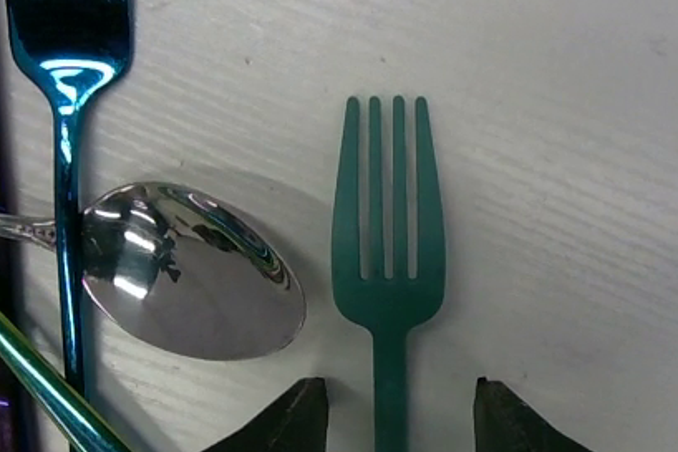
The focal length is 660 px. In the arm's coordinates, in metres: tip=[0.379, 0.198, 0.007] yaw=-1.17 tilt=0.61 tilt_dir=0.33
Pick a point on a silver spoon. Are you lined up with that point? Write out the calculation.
Silver spoon: at (196, 297)
Spot straight below the gripper: (397, 393)
Gap right in the image ≈ -0.041 m
Gap up in the image ≈ 0.025 m
Image right, in the arm's axes = (cos(yaw), sin(yaw)) = (cos(-1.17), sin(-1.17)) = (0.390, -0.921)
Image up, in the arm's axes = (-sin(yaw), cos(yaw)) = (0.921, 0.390)
Move = gap right * image right + gap up * image up = -0.041 * (0.390, -0.921) + 0.025 * (0.921, 0.390) = (0.007, 0.048) m
Goal = tip + move = (0.379, 0.198) + (0.007, 0.048) = (0.386, 0.246) m
Length of the move = sqrt(0.007^2 + 0.048^2) = 0.049 m
Lined up (within 0.02 m)? 0.049 >= 0.02, so no
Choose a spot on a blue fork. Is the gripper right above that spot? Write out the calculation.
Blue fork: at (63, 57)
Spot straight below the gripper: (397, 393)
Gap right in the image ≈ -0.064 m
Gap up in the image ≈ 0.073 m
Image right, in the arm's axes = (cos(yaw), sin(yaw)) = (cos(-1.17), sin(-1.17)) = (0.390, -0.921)
Image up, in the arm's axes = (-sin(yaw), cos(yaw)) = (0.921, 0.390)
Move = gap right * image right + gap up * image up = -0.064 * (0.390, -0.921) + 0.073 * (0.921, 0.390) = (0.042, 0.087) m
Goal = tip + move = (0.379, 0.198) + (0.042, 0.087) = (0.421, 0.285) m
Length of the move = sqrt(0.042^2 + 0.087^2) = 0.097 m
Lined up (within 0.02 m)? 0.097 >= 0.02, so no
